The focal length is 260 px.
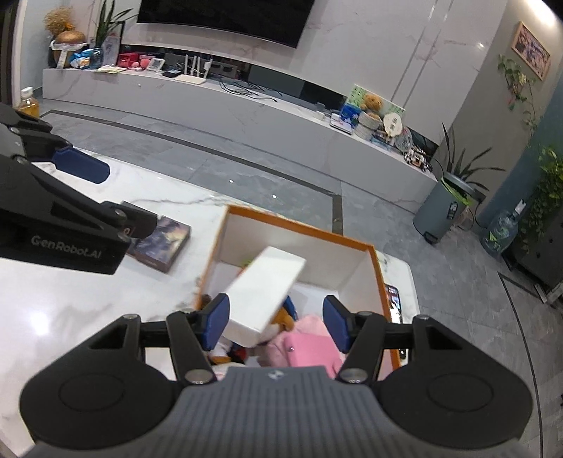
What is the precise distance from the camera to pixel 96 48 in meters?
1.346

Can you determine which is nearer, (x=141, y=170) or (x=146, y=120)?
(x=141, y=170)

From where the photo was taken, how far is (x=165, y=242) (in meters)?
0.380

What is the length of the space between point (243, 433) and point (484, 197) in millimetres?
2460

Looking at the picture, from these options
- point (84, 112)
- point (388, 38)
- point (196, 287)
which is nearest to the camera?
point (196, 287)

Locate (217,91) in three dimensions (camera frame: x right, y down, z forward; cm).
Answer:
(-37.7, -92.6, 146.3)

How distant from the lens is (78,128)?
4.321 feet

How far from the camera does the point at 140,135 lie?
142.3 centimetres

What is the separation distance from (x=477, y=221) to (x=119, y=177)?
2.620m

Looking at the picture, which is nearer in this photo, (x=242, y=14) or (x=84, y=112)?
(x=242, y=14)

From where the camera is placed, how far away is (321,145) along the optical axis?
159.2 cm

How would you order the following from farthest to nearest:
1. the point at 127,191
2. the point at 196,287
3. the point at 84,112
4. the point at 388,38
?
the point at 84,112 > the point at 388,38 > the point at 127,191 > the point at 196,287

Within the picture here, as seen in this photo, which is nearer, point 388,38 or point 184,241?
point 184,241

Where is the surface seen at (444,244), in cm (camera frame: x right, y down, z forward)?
(119.1, 4.1, 162.2)

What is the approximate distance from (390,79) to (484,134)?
821 millimetres

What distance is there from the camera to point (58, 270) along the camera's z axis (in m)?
0.298

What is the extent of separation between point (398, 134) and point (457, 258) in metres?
0.953

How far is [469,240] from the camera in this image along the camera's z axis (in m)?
1.862

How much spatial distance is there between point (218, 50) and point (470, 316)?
2350 mm

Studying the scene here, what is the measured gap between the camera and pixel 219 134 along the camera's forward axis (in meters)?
1.657

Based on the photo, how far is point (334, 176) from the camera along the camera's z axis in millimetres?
1714

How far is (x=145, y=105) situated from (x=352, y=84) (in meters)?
1.454

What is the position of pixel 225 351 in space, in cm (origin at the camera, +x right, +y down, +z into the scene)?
(-5.6, 12.2, 26.4)
